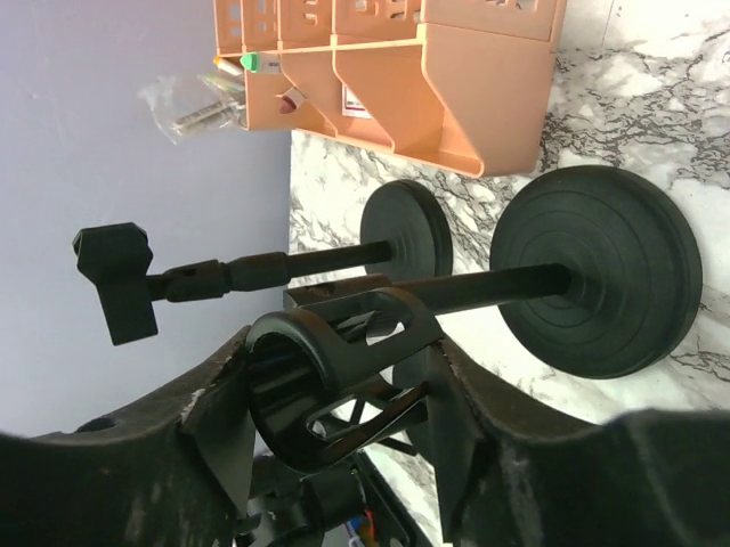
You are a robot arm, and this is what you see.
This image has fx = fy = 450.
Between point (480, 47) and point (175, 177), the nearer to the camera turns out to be point (480, 47).
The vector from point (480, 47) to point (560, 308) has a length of 13.7 cm.
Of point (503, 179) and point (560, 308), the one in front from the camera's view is point (560, 308).
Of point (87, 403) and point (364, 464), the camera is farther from point (87, 403).
